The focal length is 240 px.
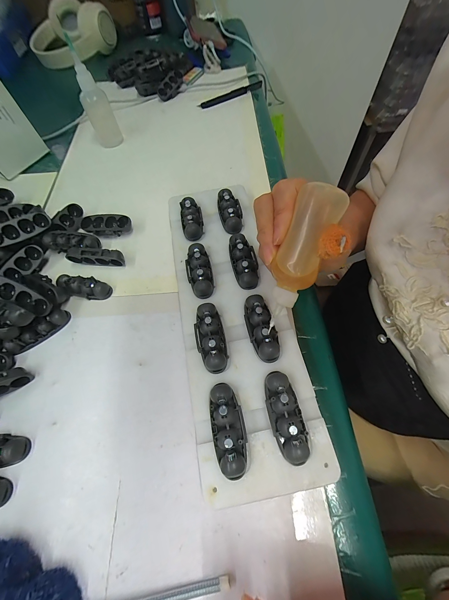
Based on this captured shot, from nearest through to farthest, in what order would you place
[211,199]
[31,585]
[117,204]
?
1. [31,585]
2. [211,199]
3. [117,204]

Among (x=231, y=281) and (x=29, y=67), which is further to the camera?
(x=29, y=67)

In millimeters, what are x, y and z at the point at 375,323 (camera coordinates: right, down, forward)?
(171, 26, 274)

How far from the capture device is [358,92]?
83.0 cm

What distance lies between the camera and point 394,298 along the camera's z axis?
0.747 ft

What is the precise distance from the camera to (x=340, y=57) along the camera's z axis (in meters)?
0.74

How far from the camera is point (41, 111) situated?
26.31 inches

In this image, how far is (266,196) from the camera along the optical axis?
0.618ft

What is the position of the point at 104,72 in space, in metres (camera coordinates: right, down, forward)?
(-0.261, -0.491, 0.523)

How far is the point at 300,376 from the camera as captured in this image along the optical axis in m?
0.20

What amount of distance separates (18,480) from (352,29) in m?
1.20

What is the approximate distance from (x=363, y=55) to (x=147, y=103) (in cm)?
75.2

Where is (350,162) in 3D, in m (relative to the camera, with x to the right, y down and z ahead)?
(0.553, -0.602, 1.062)

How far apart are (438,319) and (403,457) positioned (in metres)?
0.22

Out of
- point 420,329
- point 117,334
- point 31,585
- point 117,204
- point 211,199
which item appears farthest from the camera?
point 117,204

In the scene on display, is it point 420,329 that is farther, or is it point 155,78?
point 155,78

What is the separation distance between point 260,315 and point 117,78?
604mm

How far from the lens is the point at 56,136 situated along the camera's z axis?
0.43 m

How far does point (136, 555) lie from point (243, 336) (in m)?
0.17

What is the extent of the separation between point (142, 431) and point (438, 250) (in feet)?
0.98

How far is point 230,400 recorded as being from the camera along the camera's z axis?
189 mm

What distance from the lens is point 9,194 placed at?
33.7cm

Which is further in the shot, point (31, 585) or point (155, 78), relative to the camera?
point (155, 78)
